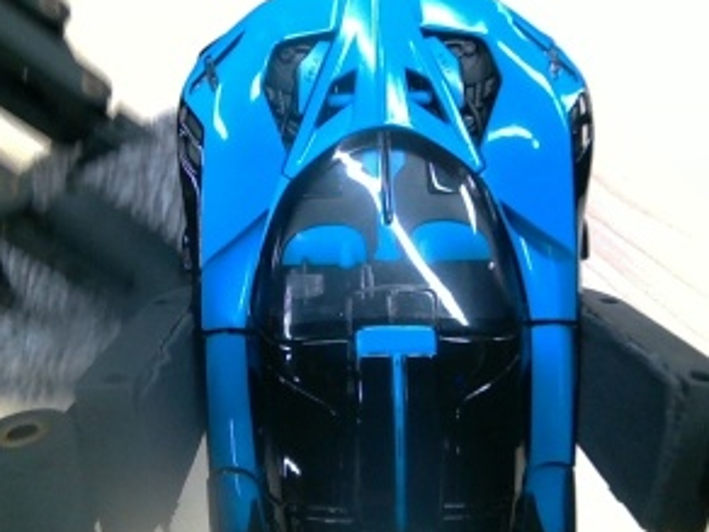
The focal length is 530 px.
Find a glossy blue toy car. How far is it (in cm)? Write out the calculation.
Location: (387, 127)
Edges: (200, 289), (579, 289)
Apparent size = 579 - 200 = 379 px
Physical size: about 5.4 cm
Distance = focal length * physical size / apparent size = 530 * 5.4 / 379 = 7.6 cm
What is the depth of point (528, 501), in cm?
7.4
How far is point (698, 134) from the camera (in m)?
0.217
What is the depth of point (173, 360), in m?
0.070
